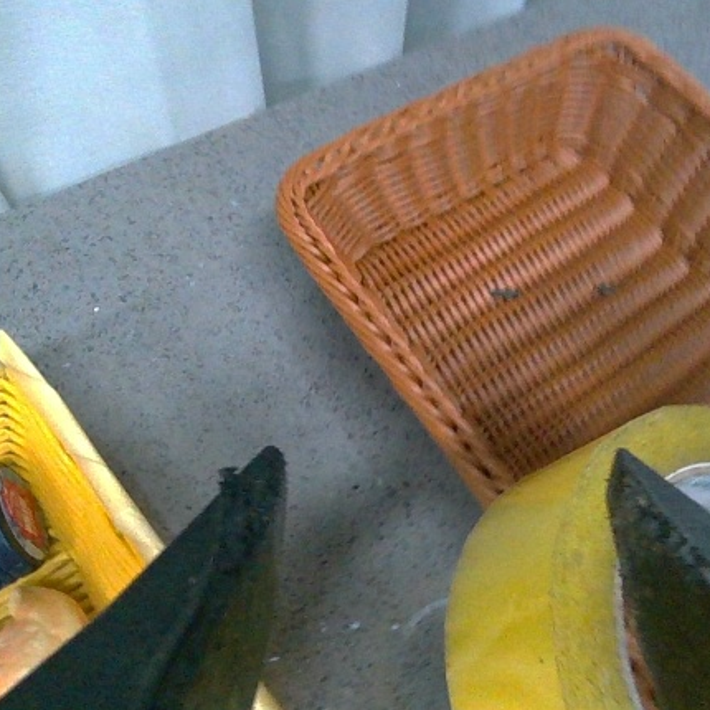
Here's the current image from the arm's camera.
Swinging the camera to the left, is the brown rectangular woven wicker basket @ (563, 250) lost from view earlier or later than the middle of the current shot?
Earlier
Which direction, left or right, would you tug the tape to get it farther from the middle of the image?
Right
